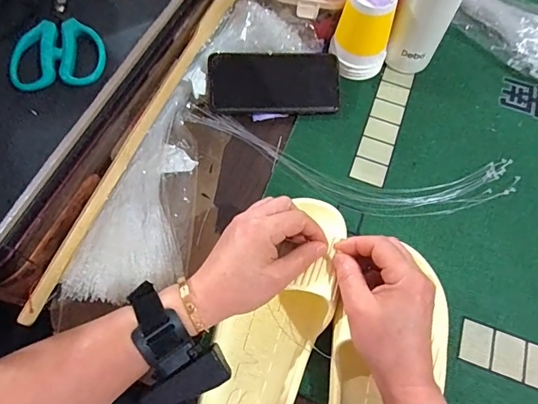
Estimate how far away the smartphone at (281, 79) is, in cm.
49.4
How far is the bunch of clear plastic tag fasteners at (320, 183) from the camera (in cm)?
47.1
